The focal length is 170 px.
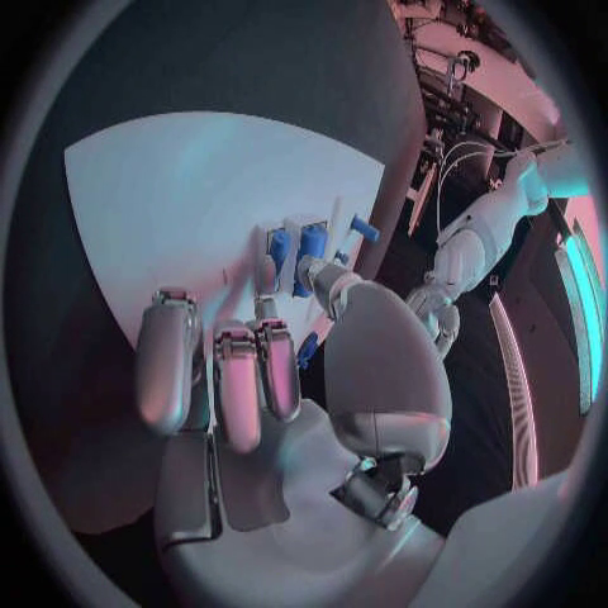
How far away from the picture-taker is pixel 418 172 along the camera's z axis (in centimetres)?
102.8

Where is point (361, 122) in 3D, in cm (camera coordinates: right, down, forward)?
(7.6, -18.2, 15.7)

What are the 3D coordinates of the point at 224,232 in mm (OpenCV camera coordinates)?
(-53, -40, 108)

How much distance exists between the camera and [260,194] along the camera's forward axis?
0.115 m

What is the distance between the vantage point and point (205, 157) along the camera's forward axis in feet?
0.242

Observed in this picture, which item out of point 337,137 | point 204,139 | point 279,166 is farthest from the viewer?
point 337,137

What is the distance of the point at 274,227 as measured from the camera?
5.58 inches

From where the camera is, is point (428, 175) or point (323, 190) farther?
point (428, 175)

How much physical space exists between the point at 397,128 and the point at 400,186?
0.225 meters

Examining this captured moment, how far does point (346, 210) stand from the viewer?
0.737 ft

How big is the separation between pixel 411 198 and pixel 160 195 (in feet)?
5.166

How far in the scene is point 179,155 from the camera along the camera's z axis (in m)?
0.062

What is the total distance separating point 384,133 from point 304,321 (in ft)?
0.980

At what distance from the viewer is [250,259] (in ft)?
0.451

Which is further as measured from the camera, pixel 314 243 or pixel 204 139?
pixel 314 243

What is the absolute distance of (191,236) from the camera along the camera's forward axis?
0.090 meters

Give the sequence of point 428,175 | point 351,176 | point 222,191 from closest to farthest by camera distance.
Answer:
point 222,191 < point 351,176 < point 428,175

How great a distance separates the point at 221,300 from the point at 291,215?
0.089m

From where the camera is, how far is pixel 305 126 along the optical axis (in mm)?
112

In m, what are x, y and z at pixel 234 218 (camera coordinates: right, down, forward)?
(-0.046, -0.049, 0.109)

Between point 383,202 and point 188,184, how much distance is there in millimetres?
400
